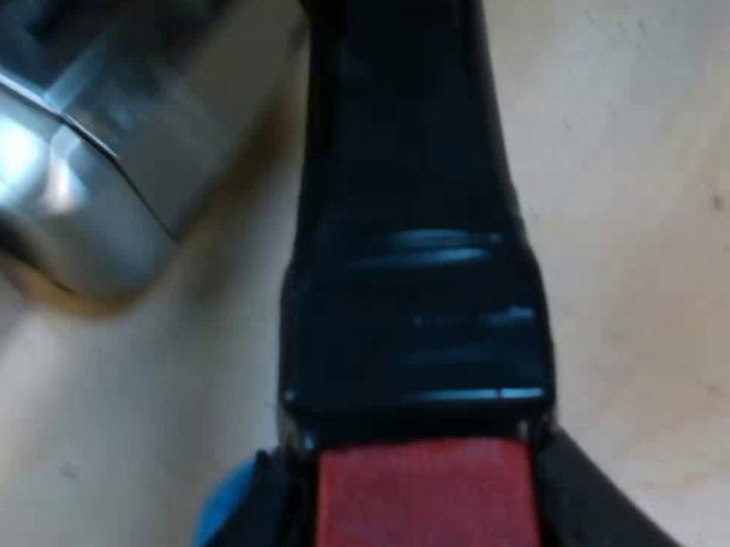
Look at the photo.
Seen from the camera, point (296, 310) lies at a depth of 9 cm.
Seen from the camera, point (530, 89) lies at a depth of 28 cm.
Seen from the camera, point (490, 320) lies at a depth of 9 cm.
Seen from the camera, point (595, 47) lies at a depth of 29 cm.
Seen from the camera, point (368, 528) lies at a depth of 8 cm.
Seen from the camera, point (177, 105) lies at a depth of 22 cm.
